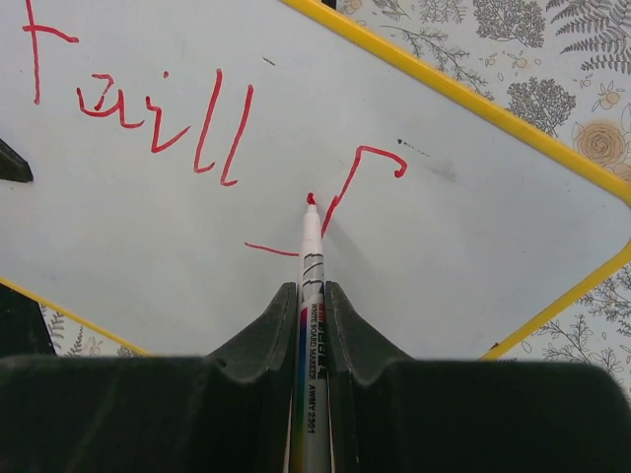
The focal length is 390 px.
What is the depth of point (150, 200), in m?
0.21
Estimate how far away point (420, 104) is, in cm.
15.1
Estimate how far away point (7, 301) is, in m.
0.38
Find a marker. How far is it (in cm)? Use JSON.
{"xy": [310, 450], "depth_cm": 9.2}
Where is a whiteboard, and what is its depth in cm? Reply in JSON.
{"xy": [448, 251], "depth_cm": 18.2}
